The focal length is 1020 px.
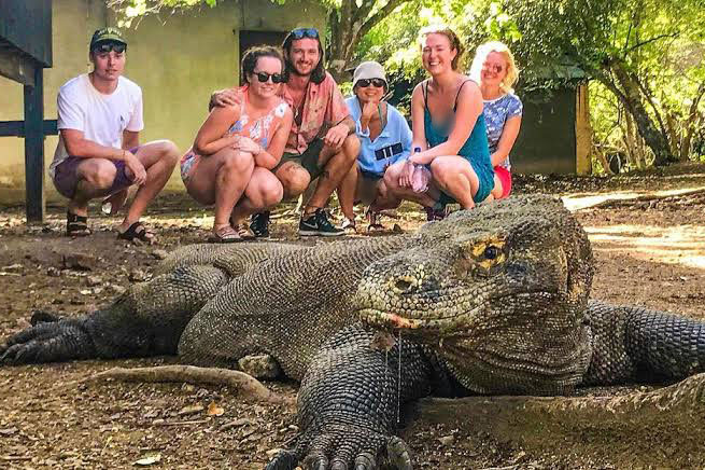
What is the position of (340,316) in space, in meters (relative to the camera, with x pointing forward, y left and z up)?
(2.82, 0.03, -0.23)

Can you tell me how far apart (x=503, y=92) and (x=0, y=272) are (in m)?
3.22

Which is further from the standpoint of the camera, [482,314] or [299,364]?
[299,364]

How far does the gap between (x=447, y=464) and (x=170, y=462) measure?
0.65 m

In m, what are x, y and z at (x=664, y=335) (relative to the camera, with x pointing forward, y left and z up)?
(2.74, -0.84, -0.27)

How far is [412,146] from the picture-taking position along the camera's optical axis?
6.14 metres

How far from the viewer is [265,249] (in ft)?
12.2

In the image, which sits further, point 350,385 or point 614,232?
point 614,232

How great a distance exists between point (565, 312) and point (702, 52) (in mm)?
18463

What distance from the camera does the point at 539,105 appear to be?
53.8ft

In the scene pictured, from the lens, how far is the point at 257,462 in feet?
7.63

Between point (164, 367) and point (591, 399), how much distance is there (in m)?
1.53

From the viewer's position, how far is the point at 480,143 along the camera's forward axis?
595 centimetres

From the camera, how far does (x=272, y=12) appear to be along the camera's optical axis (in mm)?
11961

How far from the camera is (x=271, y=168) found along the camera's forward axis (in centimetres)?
652

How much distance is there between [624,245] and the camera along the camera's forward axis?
6.91 meters

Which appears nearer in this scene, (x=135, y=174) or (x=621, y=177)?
(x=135, y=174)

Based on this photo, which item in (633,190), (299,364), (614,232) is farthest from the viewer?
(633,190)

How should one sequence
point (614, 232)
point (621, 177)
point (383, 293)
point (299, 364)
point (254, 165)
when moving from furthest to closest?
1. point (621, 177)
2. point (614, 232)
3. point (254, 165)
4. point (299, 364)
5. point (383, 293)

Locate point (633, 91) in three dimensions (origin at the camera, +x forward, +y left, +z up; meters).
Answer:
(16.39, -4.52, 2.31)

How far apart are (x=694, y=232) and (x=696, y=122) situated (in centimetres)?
1272

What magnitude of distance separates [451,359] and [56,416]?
123 cm

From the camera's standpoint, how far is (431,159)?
6.00 m
